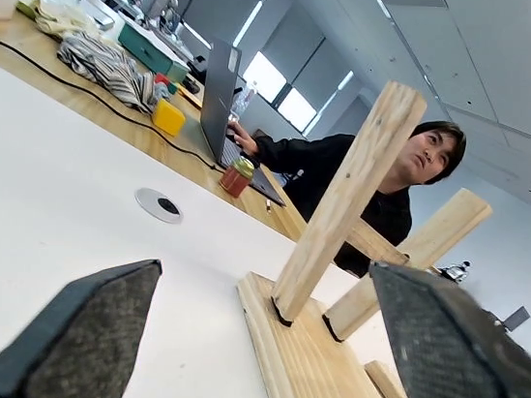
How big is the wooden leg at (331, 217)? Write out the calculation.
Actual size: about 20.7 cm
Edge pixels: (276, 306), (411, 89)
Size in the image = sqrt((411 - 276)^2 + (306 - 89)^2) = 256 px
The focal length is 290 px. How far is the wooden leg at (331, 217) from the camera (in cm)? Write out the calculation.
Depth = focal length * actual size / size in the image = 290 * 20.7 / 256 = 23.4 cm
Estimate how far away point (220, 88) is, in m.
0.742
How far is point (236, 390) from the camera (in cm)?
21.8
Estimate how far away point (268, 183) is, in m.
0.892
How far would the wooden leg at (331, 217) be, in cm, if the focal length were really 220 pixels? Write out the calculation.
Depth = focal length * actual size / size in the image = 220 * 20.7 / 256 = 17.8 cm
